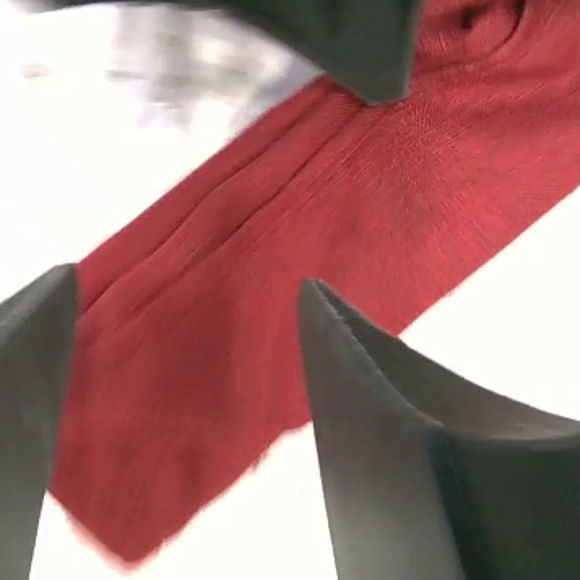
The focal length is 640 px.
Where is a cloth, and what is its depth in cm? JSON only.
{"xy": [556, 51], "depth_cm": 19.8}
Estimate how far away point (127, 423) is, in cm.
20.8
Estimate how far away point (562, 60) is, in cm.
19.9
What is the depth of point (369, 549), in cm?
8.0
